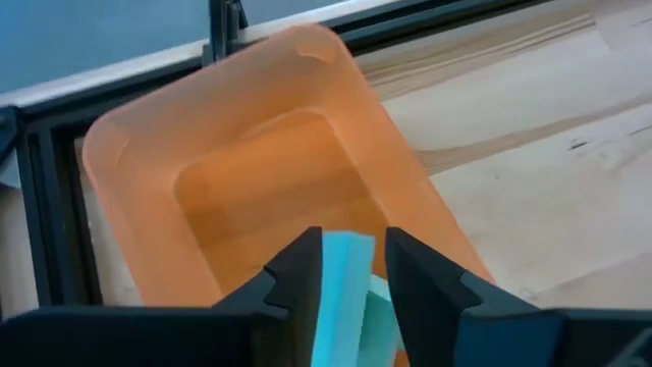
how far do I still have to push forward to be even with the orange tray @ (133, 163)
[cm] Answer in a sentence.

The forward offset of the orange tray @ (133, 163) from the gripper's fingertips along the approach axis is 6.9 centimetres.

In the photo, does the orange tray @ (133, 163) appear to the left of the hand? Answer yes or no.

Yes.

